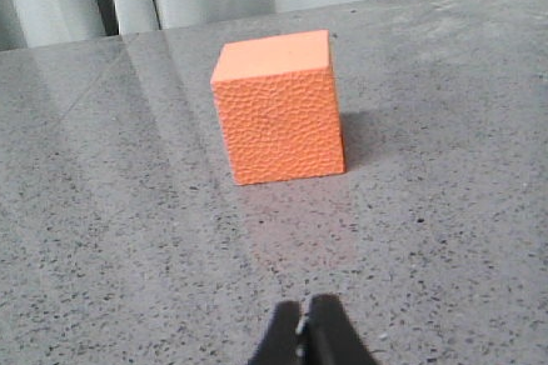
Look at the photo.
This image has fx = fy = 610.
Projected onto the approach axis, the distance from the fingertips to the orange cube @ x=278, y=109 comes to 199 mm.
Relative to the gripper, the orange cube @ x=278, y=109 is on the left.
